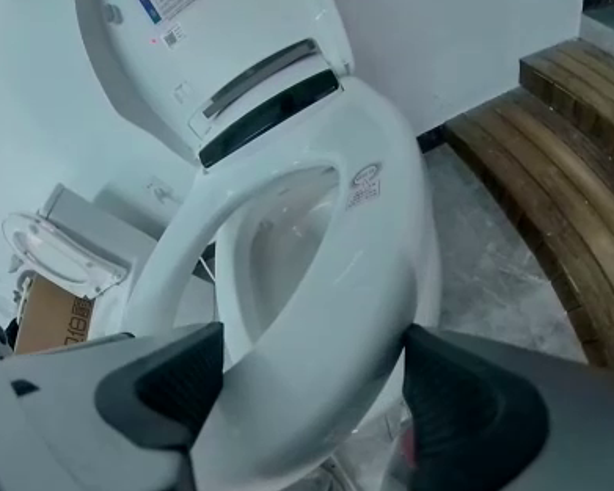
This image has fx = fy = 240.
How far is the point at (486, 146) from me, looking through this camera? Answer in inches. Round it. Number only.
21
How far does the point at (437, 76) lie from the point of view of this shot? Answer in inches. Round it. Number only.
20
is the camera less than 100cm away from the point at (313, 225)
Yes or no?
yes
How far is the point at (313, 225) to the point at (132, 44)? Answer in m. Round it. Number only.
0.54
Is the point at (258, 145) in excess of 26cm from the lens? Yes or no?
yes
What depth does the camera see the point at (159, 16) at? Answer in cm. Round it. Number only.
26
